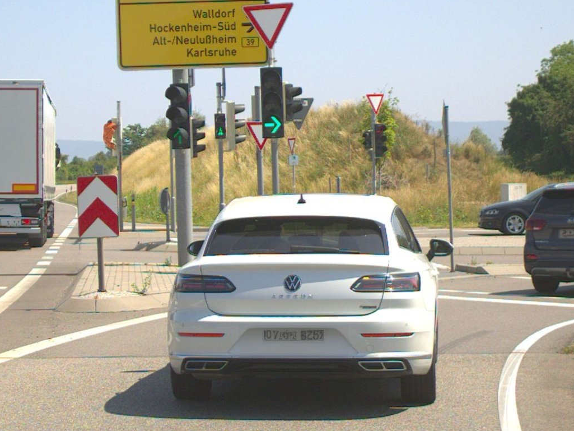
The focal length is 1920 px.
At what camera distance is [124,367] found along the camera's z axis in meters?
16.0

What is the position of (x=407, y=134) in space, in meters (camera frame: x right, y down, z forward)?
(4.87, -3.26, 77.64)

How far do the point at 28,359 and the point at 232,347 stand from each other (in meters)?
5.14

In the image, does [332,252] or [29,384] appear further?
[29,384]

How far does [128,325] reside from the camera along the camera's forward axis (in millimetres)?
20755

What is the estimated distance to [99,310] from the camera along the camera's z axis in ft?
75.4

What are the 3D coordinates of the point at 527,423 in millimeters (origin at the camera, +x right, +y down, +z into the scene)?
(1538, 1319, 12339)

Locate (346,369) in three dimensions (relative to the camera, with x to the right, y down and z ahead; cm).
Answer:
(37, 94, 1188)

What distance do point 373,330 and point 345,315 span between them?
218 mm

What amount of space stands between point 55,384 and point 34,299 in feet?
36.7

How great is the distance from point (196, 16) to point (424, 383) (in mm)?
21787

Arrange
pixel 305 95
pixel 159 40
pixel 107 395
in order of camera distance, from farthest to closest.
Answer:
pixel 159 40 → pixel 305 95 → pixel 107 395

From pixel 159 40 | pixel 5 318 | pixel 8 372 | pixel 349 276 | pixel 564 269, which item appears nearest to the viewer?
pixel 349 276

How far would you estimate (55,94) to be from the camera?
4415cm

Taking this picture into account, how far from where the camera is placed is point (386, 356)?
11923mm

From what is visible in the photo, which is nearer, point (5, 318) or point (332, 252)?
point (332, 252)

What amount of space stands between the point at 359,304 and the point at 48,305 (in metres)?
12.6

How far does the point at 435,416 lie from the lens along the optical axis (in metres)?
12.6

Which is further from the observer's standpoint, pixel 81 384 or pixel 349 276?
pixel 81 384

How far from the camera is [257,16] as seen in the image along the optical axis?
110 ft

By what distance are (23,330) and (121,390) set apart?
19.9ft

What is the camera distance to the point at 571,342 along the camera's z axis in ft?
61.4

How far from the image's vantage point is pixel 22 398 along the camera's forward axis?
44.5 feet
